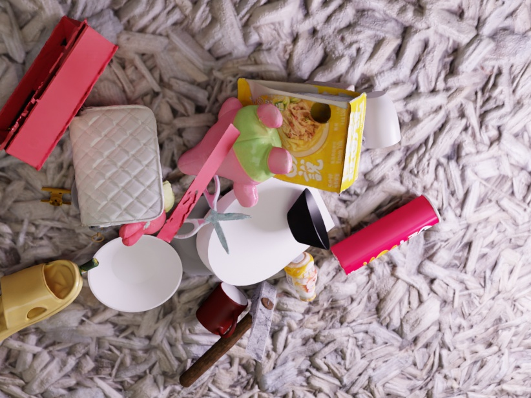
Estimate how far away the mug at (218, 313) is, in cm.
118.9
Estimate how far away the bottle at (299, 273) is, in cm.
122.0
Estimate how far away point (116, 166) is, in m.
0.929
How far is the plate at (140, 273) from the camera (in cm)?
112.9
